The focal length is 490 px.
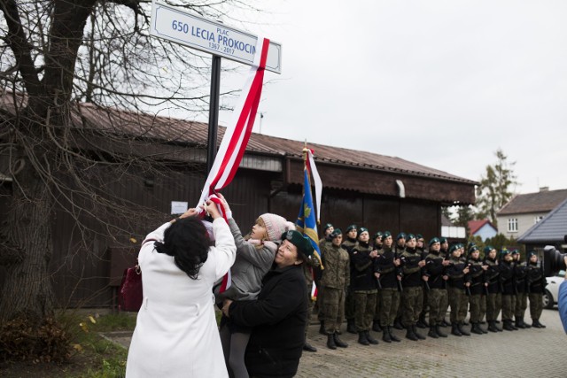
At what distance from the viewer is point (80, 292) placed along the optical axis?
9211 mm

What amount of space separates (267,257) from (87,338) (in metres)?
4.66

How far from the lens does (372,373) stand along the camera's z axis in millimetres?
6863

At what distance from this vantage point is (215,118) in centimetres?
338

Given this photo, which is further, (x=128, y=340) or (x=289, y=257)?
(x=128, y=340)

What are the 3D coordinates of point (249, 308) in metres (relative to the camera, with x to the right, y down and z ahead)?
(-0.22, 0.79, 3.20)

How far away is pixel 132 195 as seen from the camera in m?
9.75

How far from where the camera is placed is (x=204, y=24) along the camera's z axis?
3.42m

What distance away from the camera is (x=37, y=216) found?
20.2ft

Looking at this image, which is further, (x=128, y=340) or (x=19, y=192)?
(x=128, y=340)

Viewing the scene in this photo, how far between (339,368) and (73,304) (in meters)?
5.00

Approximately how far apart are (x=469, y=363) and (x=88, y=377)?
19.2 feet

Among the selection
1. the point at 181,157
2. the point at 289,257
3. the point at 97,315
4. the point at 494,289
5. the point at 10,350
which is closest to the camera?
the point at 289,257

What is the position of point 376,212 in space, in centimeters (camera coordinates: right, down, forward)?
(256, 63, 1333)

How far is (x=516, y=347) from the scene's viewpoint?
9.62m

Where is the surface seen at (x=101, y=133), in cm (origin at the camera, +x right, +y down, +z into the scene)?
(-220, -68, 588)

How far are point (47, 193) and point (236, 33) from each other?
12.1 feet

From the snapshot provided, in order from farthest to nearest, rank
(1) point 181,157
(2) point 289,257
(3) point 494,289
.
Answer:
1. (3) point 494,289
2. (1) point 181,157
3. (2) point 289,257

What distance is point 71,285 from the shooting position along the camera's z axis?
8961 millimetres

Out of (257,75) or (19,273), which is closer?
(257,75)

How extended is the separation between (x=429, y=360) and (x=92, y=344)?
521cm

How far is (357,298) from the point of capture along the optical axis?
943 centimetres

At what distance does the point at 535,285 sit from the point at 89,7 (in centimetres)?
1227
